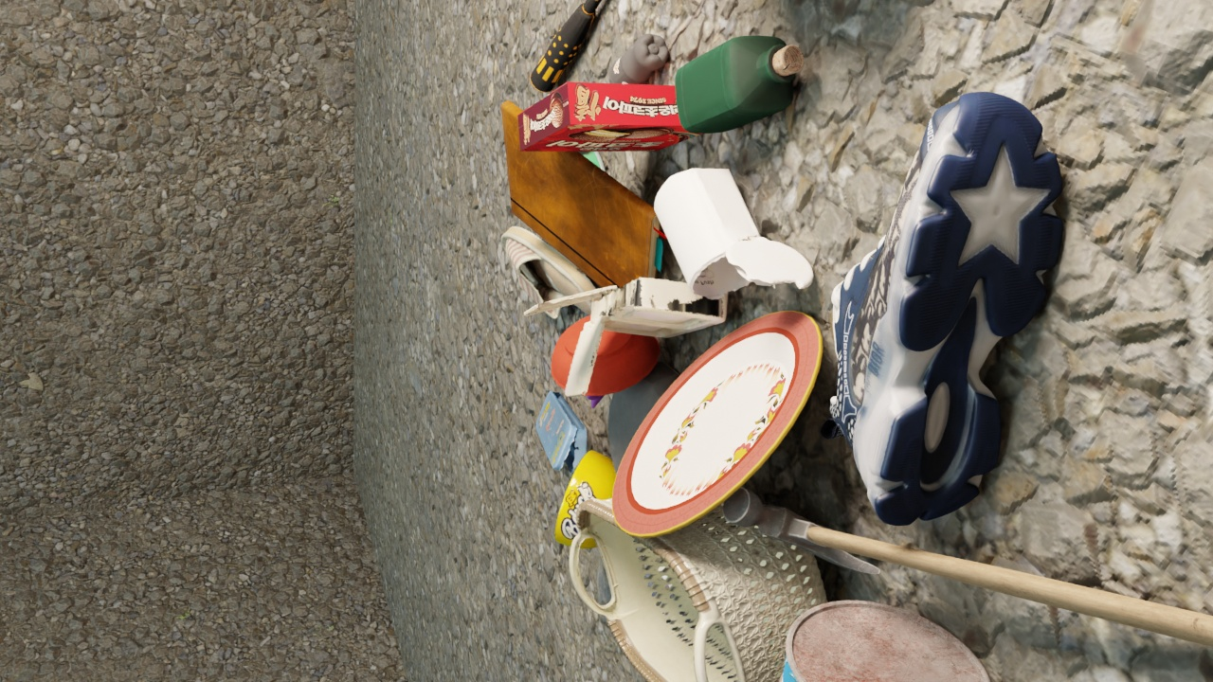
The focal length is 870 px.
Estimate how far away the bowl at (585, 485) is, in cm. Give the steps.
Endpoints: (603, 454), (566, 545)
Actual size ≈ 11.8 cm
Size in pixels = √((603 − 566)² + (545 − 454)²) = 98 px
Distance = focal length × actual size ÷ size in pixels = 870 × 11.8 ÷ 98 = 104.8 cm
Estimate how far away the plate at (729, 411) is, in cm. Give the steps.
Endpoints: (818, 325), (618, 525)
Actual size ≈ 23.2 cm
Size in pixels = √((818 − 618)² + (525 − 325)²) = 283 px
Distance = focal length × actual size ÷ size in pixels = 870 × 23.2 ÷ 283 = 71.3 cm
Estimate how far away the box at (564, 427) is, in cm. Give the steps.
Endpoints: (546, 394), (576, 465)
Actual size ≈ 10.4 cm
Size in pixels = √((576 − 546)² + (465 − 394)²) = 77 px
Distance = focal length × actual size ÷ size in pixels = 870 × 10.4 ÷ 77 = 117.5 cm
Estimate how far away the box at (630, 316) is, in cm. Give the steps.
Endpoints: (561, 385), (727, 299)
Actual size ≈ 17.9 cm
Size in pixels = √((727 − 561)² + (385 − 299)²) = 187 px
Distance = focal length × actual size ÷ size in pixels = 870 × 17.9 ÷ 187 = 83.3 cm
